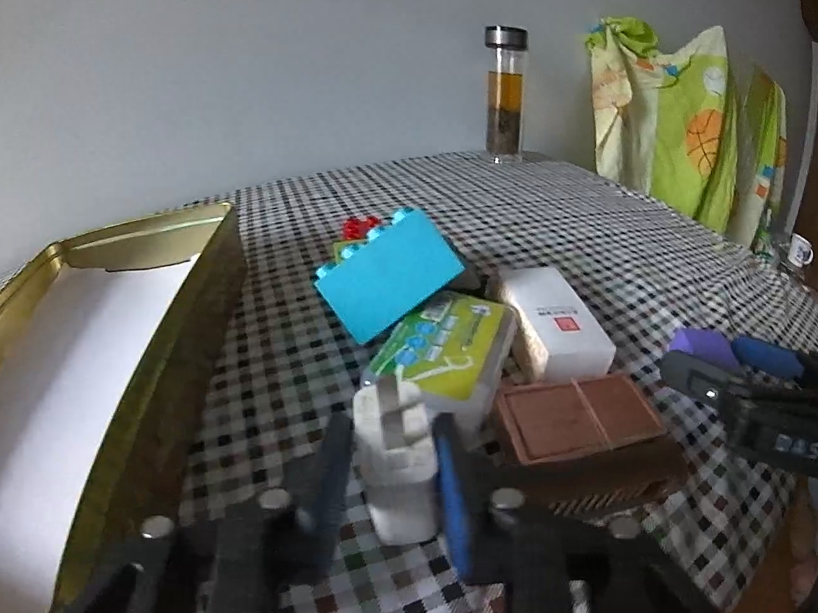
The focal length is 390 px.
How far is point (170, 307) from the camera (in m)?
0.15
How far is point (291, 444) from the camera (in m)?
0.16
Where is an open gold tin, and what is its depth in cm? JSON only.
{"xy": [146, 350], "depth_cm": 12.7}
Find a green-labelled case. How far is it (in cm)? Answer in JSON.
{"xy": [446, 350], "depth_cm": 16.6}
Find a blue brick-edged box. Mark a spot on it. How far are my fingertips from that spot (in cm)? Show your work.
Where the fingertips would meet: at (389, 427), depth ≈ 13.1 cm
Blue brick-edged box: at (389, 280), depth ≈ 18.3 cm
Ahead = object depth - fingertip depth = 18.3 - 13.1 = 5.2 cm
Right of the fingertips ≈ 0.0 cm
Down from the fingertips ≈ -5.7 cm
Straight-line distance = √(ahead² + right² + down²) = √(5.2² + 0.0² + (-5.7)²) = 7.7 cm
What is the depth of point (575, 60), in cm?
54.3
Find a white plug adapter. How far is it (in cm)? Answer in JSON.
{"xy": [398, 464], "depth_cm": 10.5}
